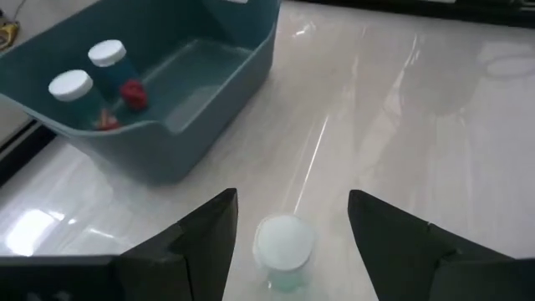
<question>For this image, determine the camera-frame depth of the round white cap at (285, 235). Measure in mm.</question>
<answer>Roughly 117 millimeters.</answer>
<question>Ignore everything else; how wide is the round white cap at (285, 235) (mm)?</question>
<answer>Something like 25 millimeters.</answer>
